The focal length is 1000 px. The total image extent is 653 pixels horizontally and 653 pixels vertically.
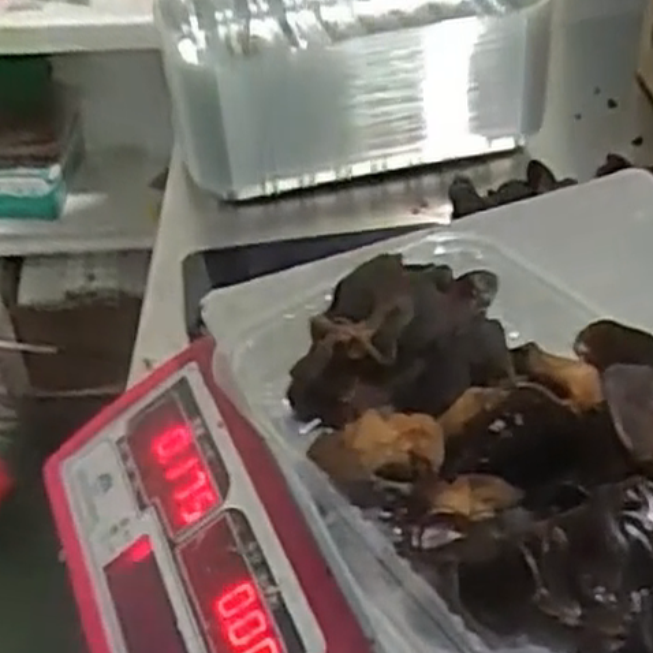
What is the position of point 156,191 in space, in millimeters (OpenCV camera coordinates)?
(-224, -176, 1355)

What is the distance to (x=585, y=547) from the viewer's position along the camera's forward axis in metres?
0.262

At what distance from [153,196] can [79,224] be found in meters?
0.109

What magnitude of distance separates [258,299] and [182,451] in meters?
0.070

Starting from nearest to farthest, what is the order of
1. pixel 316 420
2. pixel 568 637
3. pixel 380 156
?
1. pixel 568 637
2. pixel 316 420
3. pixel 380 156

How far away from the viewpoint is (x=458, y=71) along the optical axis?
0.594 meters

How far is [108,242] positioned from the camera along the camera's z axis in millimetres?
1367

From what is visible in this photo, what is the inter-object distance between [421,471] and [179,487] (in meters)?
0.132

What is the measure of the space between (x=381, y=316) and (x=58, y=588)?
117.6cm

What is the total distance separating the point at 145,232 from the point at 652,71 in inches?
31.53

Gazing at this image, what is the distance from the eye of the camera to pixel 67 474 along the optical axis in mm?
441

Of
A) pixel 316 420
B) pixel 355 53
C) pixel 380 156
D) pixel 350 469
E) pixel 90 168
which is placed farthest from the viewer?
pixel 90 168

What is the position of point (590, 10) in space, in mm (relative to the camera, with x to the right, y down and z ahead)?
(219, -260, 833)

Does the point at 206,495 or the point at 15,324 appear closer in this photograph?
the point at 206,495

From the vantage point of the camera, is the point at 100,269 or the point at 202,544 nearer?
the point at 202,544

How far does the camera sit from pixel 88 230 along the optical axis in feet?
4.459

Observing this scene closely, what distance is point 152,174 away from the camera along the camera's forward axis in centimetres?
135.7

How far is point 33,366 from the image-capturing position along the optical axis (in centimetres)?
147.0

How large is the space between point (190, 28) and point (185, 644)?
0.407 m

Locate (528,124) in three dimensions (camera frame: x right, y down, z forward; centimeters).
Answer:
(12.6, -12.5, 62.8)

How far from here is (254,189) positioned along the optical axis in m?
0.648

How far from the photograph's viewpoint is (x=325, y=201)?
2.185 ft

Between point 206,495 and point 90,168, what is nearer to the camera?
point 206,495
